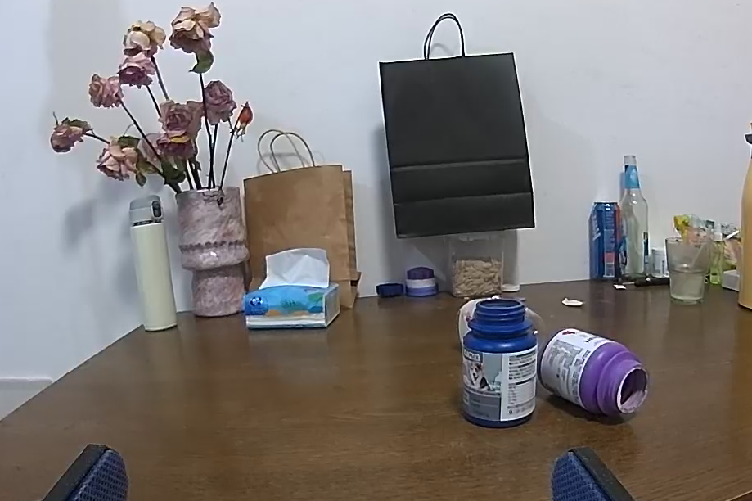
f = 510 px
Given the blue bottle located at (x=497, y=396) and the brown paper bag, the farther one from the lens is the brown paper bag.
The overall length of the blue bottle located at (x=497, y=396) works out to 10.4 cm.
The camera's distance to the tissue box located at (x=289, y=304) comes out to 77.4 cm.
